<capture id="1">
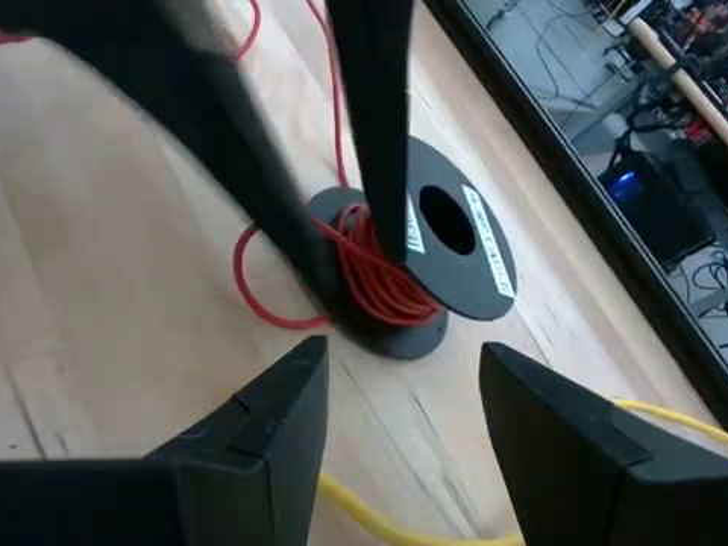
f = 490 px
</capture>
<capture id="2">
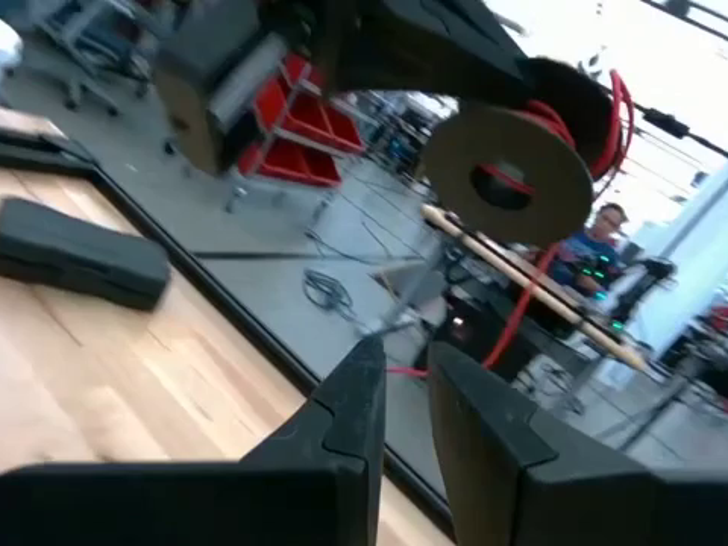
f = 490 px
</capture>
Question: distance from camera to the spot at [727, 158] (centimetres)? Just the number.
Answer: 265.4

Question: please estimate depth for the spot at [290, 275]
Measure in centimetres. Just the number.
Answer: 283.7

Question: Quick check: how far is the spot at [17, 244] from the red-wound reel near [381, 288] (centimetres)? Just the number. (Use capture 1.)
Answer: 9.3

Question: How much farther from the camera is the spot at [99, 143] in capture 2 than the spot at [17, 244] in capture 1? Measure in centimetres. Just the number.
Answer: 272.3

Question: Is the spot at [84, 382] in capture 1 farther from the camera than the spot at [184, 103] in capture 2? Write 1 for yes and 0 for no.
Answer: 0

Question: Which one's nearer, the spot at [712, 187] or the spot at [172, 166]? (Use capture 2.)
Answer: spot at [712, 187]

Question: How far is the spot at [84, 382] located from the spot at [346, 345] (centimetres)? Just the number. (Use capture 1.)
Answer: 7.2

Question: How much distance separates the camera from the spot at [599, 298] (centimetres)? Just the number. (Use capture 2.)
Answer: 262.0

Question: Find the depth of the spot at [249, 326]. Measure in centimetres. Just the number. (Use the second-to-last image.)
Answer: 13.2

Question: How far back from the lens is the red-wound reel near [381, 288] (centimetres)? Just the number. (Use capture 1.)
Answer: 15.0

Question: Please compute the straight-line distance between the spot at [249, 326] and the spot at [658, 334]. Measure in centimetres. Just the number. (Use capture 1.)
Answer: 28.7

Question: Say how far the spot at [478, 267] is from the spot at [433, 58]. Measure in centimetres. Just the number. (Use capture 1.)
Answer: 22.6

